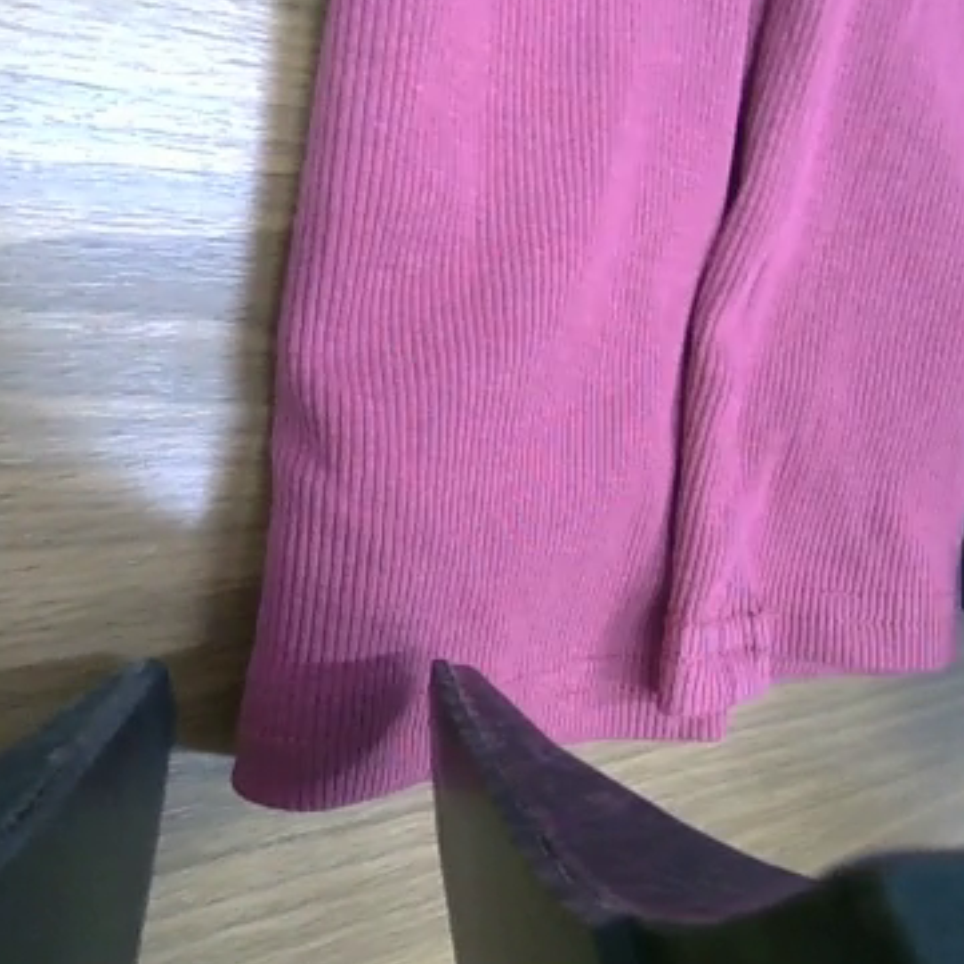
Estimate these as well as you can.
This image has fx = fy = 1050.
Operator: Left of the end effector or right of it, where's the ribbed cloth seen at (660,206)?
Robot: right
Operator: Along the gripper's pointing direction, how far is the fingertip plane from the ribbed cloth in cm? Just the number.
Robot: 6.9
